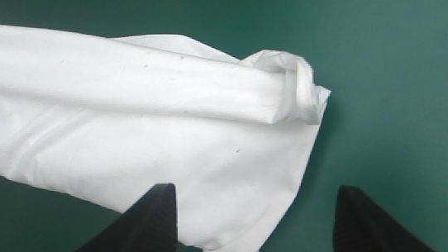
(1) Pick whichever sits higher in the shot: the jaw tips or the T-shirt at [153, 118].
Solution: the T-shirt at [153, 118]
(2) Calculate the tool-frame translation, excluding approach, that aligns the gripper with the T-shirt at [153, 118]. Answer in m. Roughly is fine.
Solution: 0.08 metres left, 0.05 metres down
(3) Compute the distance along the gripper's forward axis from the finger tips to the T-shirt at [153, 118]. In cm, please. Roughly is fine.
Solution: 19 centimetres
